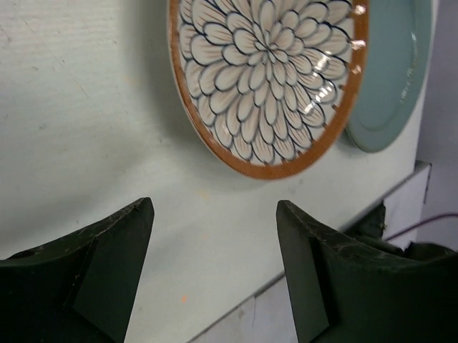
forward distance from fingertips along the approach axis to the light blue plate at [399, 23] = 0.289 m
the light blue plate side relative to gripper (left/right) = right
